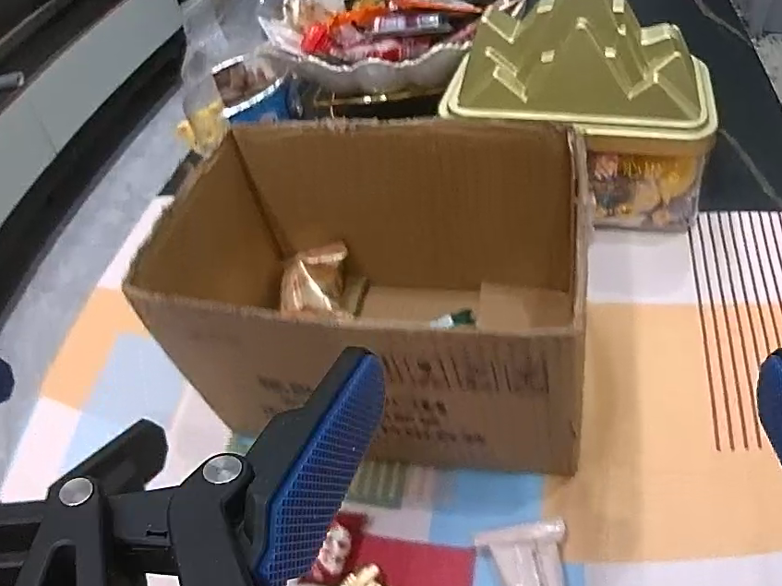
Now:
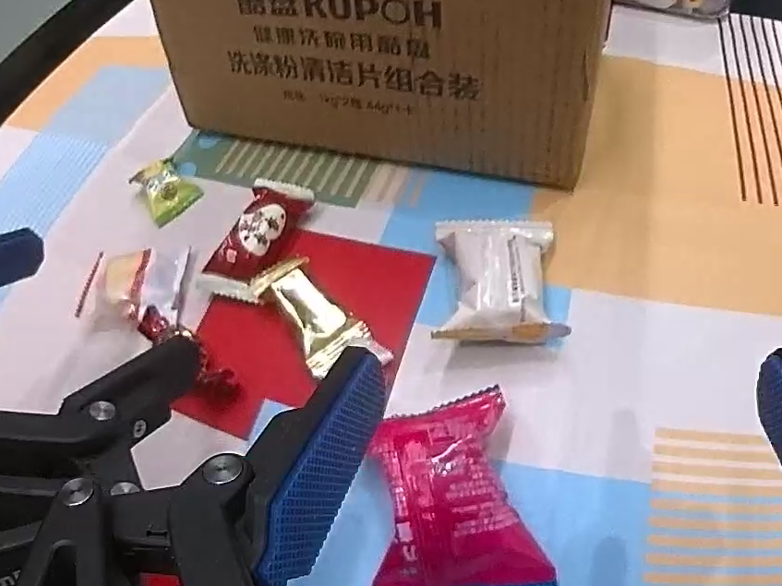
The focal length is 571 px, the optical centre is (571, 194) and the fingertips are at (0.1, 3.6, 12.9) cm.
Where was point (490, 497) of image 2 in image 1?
out of view
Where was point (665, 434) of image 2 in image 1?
out of view
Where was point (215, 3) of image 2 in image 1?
[235, 378]
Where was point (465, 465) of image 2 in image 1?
out of view
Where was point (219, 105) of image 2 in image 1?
[255, 423]
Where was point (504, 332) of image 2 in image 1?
out of view
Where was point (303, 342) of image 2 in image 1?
out of view
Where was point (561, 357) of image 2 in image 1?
out of view
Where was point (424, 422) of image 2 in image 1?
out of view
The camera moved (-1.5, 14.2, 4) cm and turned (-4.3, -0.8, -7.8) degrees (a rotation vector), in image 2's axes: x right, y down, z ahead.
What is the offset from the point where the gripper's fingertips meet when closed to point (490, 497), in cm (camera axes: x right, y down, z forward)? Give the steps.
In image 1: out of view, so can't triangulate
Estimated depth ≈ 15.1 cm
Right of the camera ≈ -2.4 cm
Down from the camera ≈ 9.0 cm
Offset = (right, down, depth) − fingertips = (-2.4, 9.0, 15.1) − (0.1, 3.6, 12.9) = (-2.5, 5.4, 2.2) cm
Between the fingers? no
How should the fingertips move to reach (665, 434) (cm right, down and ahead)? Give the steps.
In image 1: out of view, so can't triangulate
Estimated depth ≈ 19.8 cm
Right of the camera ≈ 3.5 cm
Down from the camera ≈ 9.0 cm
Offset = (right, down, depth) − fingertips = (3.5, 9.0, 19.8) − (0.1, 3.6, 12.9) = (3.4, 5.4, 6.9) cm
Between the fingers? no
